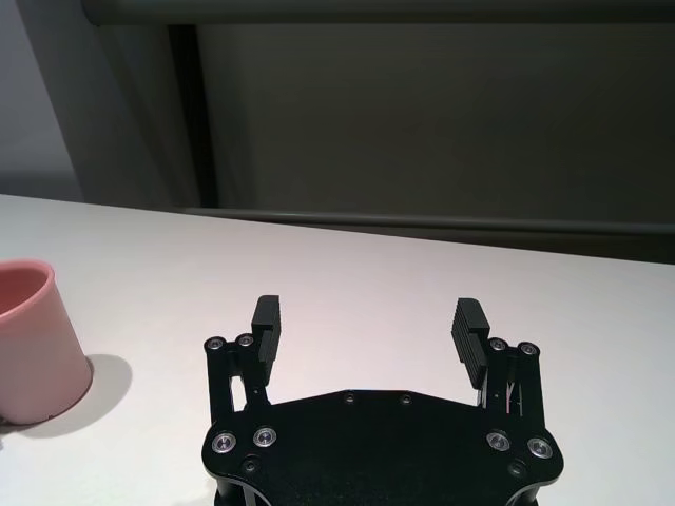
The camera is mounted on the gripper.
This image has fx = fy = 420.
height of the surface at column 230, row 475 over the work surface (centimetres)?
About 12.5 centimeters.
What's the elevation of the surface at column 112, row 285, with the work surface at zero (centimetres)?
About 0.0 centimeters.
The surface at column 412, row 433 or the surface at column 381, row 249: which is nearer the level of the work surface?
The surface at column 381, row 249.
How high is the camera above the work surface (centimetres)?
About 21.8 centimeters.
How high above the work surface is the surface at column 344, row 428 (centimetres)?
About 12.5 centimeters.
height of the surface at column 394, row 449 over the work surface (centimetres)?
About 12.5 centimeters.
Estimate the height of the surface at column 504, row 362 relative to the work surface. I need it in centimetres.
About 11.7 centimeters.
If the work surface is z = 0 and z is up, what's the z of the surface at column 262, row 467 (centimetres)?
About 12.6 centimeters.
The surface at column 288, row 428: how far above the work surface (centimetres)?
About 12.5 centimeters.
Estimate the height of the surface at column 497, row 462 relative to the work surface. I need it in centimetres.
About 12.4 centimeters.
